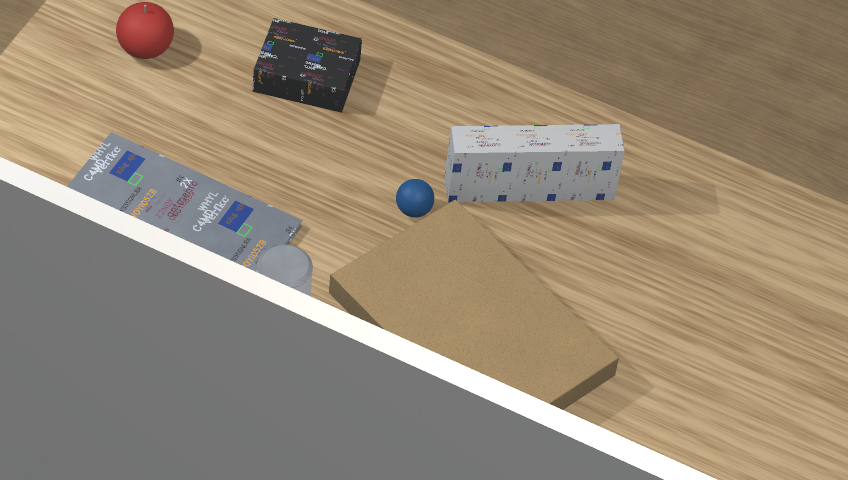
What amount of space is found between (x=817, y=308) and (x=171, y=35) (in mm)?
736

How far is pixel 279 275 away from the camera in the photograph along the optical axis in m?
2.603

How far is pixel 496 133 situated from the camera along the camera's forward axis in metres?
2.807

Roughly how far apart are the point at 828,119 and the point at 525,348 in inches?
56.95

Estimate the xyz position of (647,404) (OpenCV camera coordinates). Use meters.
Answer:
(0.220, 0.162, 2.709)

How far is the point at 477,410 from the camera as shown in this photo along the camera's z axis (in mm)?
2126

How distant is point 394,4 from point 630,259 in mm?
1361

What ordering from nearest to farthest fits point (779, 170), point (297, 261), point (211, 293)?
1. point (211, 293)
2. point (297, 261)
3. point (779, 170)

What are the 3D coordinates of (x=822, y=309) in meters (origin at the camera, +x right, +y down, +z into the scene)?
(0.405, 0.071, 2.801)

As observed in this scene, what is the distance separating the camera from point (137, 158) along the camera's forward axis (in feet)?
9.317

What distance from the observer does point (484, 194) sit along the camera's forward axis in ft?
9.328

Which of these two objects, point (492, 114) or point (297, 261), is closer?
point (297, 261)

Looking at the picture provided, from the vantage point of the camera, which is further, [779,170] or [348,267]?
[779,170]

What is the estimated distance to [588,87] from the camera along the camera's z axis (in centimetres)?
403.3

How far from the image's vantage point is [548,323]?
107.17 inches

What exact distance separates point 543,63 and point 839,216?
1.226 meters

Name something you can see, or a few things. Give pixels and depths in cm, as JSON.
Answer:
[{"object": "ball", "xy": [415, 198], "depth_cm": 280.4}]

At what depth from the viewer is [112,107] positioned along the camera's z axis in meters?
2.893
